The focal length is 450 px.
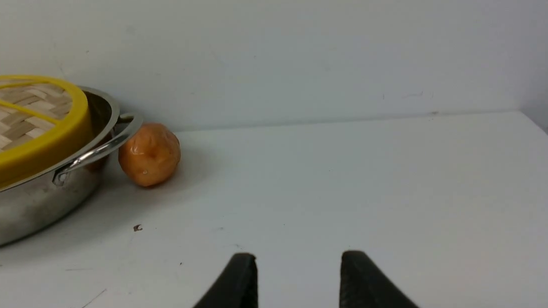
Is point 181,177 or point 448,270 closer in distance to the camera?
point 448,270

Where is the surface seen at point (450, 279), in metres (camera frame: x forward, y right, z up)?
(0.340, 0.134, -0.095)

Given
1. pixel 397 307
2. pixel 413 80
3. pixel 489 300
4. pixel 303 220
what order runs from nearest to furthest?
1. pixel 397 307
2. pixel 489 300
3. pixel 303 220
4. pixel 413 80

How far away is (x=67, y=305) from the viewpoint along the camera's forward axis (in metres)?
0.35

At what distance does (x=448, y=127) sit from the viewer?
0.56 m

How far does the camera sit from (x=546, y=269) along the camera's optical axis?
13.46 inches

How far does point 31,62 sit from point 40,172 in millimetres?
244

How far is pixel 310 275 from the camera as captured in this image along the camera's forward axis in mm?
354

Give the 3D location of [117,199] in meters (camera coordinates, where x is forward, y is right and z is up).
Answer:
(0.472, -0.161, -0.047)

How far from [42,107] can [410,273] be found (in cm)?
39.2

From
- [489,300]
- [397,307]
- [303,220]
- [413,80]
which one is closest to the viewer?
[397,307]

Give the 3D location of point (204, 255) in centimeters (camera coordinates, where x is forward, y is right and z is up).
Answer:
(38.5, -5.9, -8.7)

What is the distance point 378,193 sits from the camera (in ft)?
1.46

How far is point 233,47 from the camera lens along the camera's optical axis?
55.4cm

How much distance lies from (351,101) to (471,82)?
0.15 m

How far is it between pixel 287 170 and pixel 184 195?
0.11 metres

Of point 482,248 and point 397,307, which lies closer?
point 397,307

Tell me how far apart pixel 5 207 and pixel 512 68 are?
0.56 meters

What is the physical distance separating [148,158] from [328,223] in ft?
0.62

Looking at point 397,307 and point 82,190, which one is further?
point 82,190

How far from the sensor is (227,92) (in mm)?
586

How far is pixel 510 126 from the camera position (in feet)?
1.79

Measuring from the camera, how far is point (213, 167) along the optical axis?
1.682 feet
